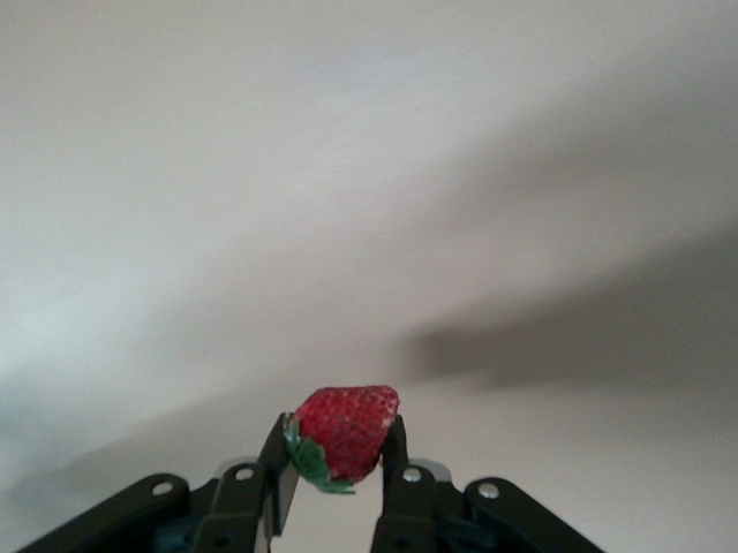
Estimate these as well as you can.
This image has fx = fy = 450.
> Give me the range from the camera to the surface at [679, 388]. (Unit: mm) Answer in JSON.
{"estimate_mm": 178}
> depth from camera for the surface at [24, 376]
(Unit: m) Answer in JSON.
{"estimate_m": 0.302}
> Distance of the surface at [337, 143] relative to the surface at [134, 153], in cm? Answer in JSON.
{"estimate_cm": 10.8}
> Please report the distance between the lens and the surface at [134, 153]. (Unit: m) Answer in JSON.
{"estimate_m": 0.220}
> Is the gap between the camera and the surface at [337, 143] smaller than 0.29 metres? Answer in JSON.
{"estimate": true}
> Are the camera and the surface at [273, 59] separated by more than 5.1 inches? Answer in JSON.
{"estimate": true}
